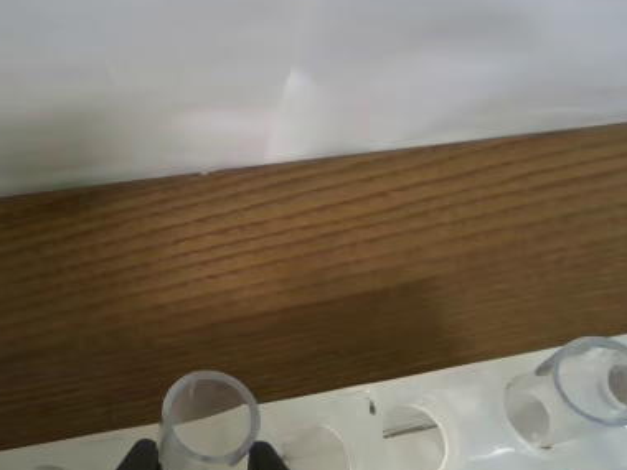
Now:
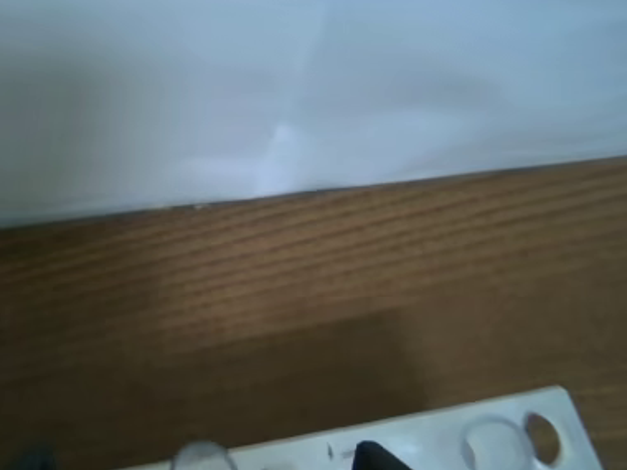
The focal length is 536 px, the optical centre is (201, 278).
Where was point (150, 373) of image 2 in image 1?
[152, 350]
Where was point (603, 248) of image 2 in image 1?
out of view
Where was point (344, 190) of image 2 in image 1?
[363, 155]
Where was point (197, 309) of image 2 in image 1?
[204, 280]
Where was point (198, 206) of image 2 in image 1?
[204, 173]
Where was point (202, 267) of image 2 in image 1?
[209, 236]
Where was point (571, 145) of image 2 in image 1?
[613, 102]
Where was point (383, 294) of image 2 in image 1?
[413, 262]
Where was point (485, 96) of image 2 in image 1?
[520, 35]
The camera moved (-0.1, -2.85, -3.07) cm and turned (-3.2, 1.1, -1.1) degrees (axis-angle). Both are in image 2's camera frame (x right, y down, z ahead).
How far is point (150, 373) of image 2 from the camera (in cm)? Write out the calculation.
Same point in image 1: (152, 350)
Lens distortion: small
With the camera's turn undone = (152, 350) rotated by (3.2, -1.1, 1.1) degrees = (141, 319)
Shift in y = 319 - 373 = -54 px
Pixels from centre = 319 - 278 = 41 px
Depth = (focal length * move down - pixels from centre * move ahead) / shift = (536 * (-2.85) - 41 * (-3.07)) / (-54) = (-1527.6 - (-125.87)) / (-54) = -1401.73 / (-54) = 26.0 cm
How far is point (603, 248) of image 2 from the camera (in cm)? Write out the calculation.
Same point in image 1: out of view, so can't triangulate
Estimated depth ≈ 31.3 cm
